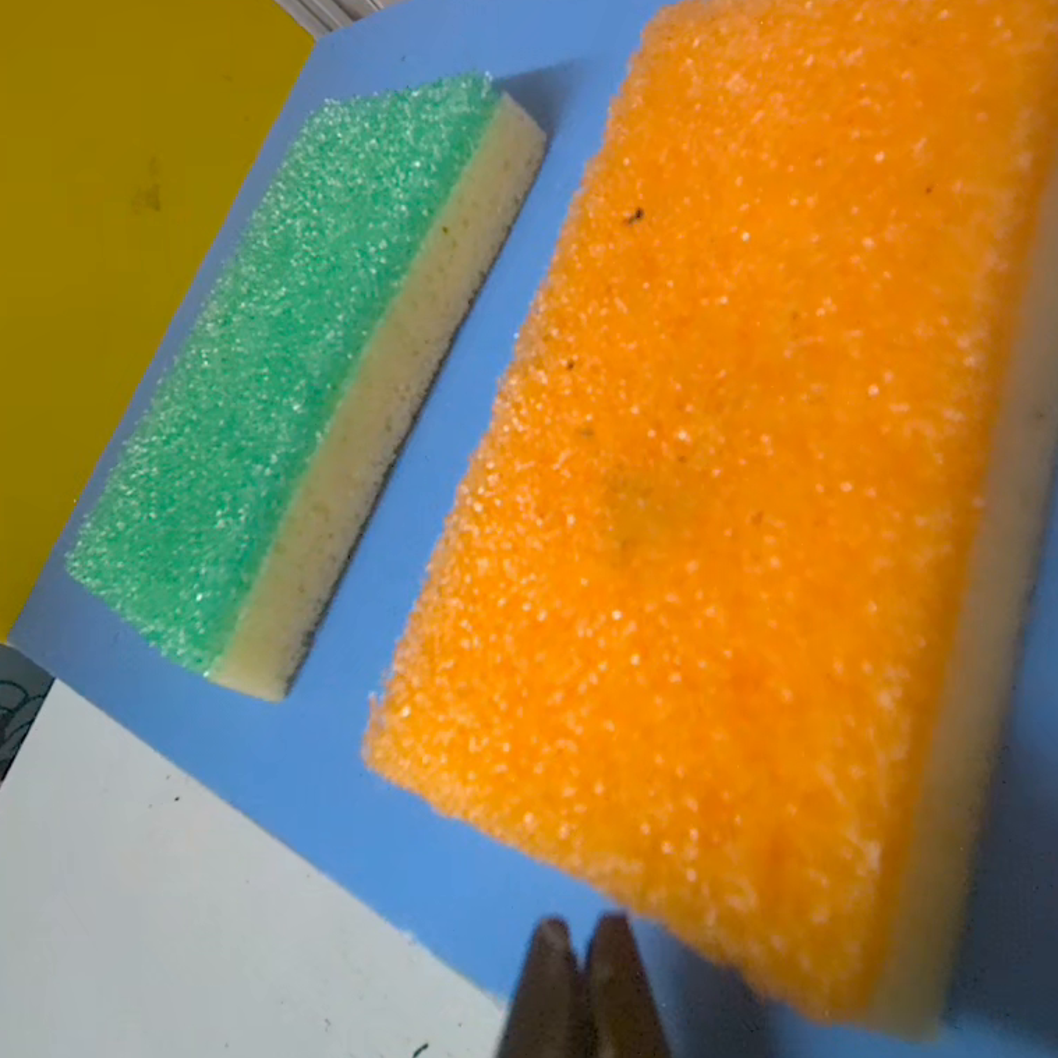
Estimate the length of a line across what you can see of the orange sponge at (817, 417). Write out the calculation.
True size ≈ 6.9 cm
Edge pixels: (515, 352), (1054, 469)
Apparent size = sqrt((1054 - 515)^2 + (469 - 352)^2) = 552 px
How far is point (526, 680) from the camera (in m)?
0.108
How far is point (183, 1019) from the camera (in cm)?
36.3
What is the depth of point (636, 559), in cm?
10.4
